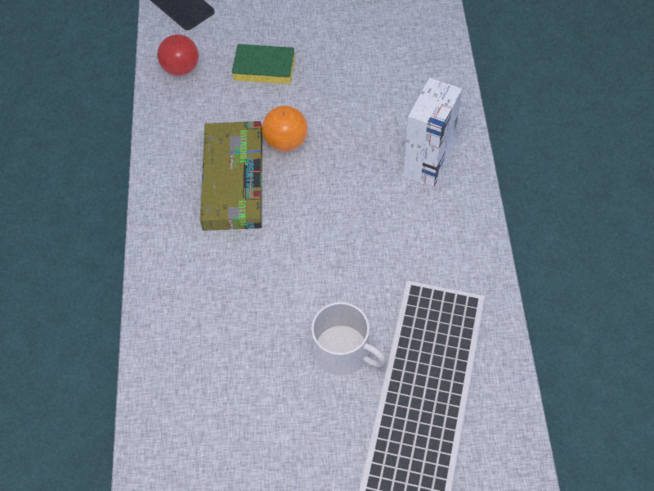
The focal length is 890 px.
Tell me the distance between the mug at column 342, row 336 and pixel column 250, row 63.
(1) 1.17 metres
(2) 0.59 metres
(2) 0.59 metres
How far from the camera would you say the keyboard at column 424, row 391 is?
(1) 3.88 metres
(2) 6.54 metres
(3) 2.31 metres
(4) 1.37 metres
(4) 1.37 metres
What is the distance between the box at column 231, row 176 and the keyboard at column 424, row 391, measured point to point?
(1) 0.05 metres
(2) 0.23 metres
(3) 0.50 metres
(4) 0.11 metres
(3) 0.50 metres
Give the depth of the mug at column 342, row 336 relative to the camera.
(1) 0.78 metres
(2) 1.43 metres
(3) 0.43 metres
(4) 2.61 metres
(2) 1.43 metres
